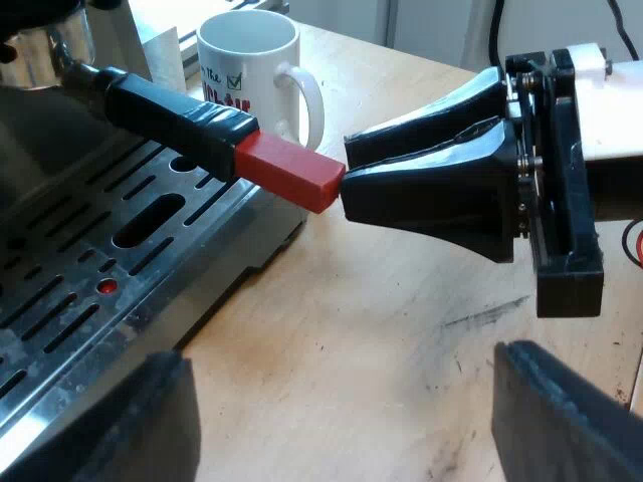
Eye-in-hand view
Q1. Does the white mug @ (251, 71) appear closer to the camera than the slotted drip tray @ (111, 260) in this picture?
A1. Nope.

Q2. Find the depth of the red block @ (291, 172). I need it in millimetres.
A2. 259mm.

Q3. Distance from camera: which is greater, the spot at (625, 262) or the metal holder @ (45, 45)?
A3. The spot at (625, 262).

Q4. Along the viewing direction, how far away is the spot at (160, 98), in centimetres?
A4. 28cm.

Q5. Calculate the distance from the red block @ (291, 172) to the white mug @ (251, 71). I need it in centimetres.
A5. 23cm.

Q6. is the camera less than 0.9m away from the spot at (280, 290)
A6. Yep.

